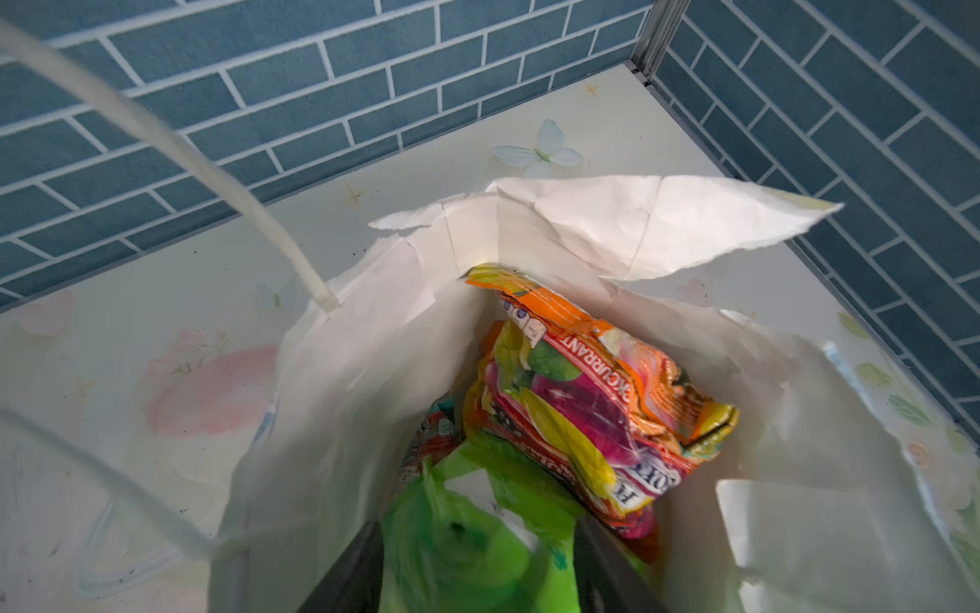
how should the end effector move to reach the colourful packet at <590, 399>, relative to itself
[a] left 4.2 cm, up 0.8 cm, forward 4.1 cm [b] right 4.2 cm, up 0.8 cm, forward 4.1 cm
b

